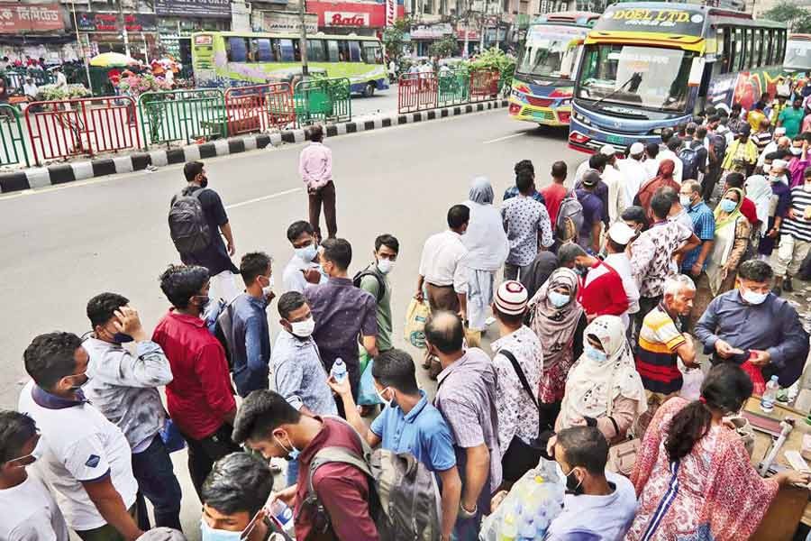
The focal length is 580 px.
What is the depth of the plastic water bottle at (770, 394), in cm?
330.7
